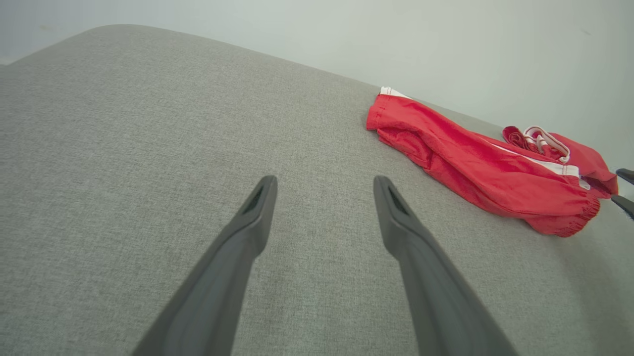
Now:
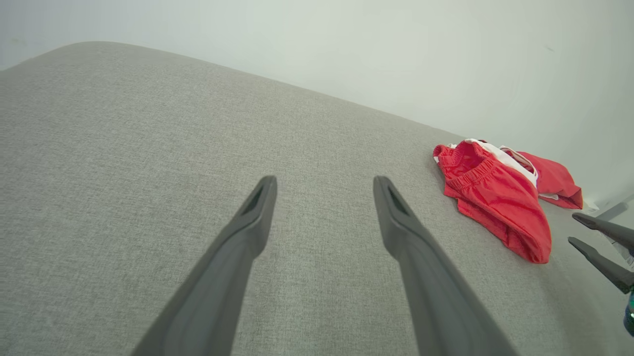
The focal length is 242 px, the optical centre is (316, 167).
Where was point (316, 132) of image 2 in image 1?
[344, 114]
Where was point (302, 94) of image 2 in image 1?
[328, 76]
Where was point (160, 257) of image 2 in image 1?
[201, 231]
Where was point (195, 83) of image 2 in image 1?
[223, 64]
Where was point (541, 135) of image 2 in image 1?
[571, 123]
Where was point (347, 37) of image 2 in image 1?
[373, 18]
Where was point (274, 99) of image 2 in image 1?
[300, 81]
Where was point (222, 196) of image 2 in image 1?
[257, 173]
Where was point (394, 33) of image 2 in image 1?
[422, 14]
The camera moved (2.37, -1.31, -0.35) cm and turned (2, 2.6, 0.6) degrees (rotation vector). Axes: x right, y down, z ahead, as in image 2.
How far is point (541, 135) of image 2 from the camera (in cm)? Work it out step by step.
In image 1: (571, 123)
Lens distortion: too large to triangulate
Depth by eye ~ 68.3 cm
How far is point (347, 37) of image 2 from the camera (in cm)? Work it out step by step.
In image 1: (373, 18)
Lens distortion: small
Corrected for the turn = (373, 18) rotated by (-2, -2.6, -0.6) degrees = (359, 30)
Shift in x = 359 - 347 = 12 px
Pixels from centre = 359 - 316 = 43 px
Depth = (focal length * move right - pixels from centre * move ahead) / shift = (242 * 2.37 - 43 * (-0.35)) / 12 = (573.54 - (-15.05)) / 12 = 588.59 / 12 = 49.0 cm
